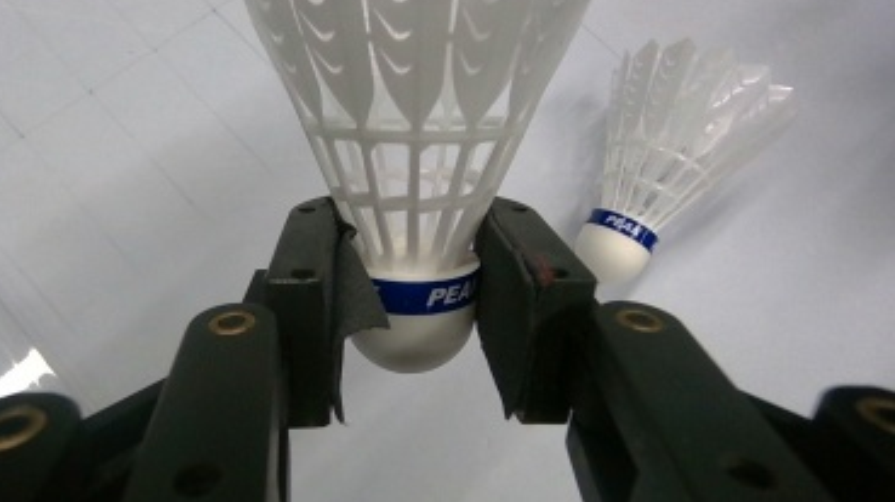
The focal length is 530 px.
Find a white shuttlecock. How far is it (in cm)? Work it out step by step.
Position in the image: (699, 110)
Edges: (611, 100), (704, 193)
Apparent span = sqrt((704 - 611)**2 + (193 - 100)**2) = 132 px
Real span ~ 4.6 cm
Distance = focal length * real span / apparent span = 530 * 4.6 / 132 = 18.5 cm
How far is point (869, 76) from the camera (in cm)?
23.9
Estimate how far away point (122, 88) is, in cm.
20.3
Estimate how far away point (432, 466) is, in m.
0.178
